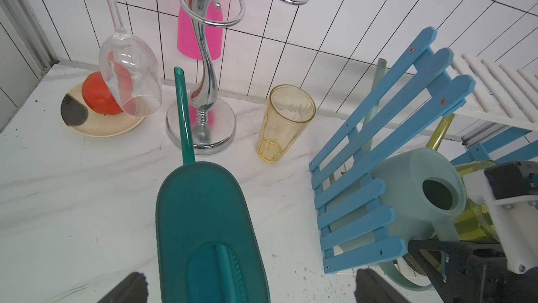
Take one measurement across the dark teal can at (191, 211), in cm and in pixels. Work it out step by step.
Physical span ≈ 8.6 cm
Endpoints: (155, 215), (247, 207)
Span in the image = sqrt((247 - 155)^2 + (215 - 207)^2) = 92 px
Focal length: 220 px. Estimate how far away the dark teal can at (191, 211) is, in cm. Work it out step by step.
Distance from the camera = focal length * physical span / span in the image = 220 * 8.6 / 92 = 20.6 cm
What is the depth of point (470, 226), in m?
0.29
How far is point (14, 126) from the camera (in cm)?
38.9
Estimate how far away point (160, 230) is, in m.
0.19
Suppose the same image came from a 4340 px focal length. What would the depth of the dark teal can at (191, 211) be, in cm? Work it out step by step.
Distance from the camera = focal length * physical span / span in the image = 4340 * 8.6 / 92 = 405.7 cm
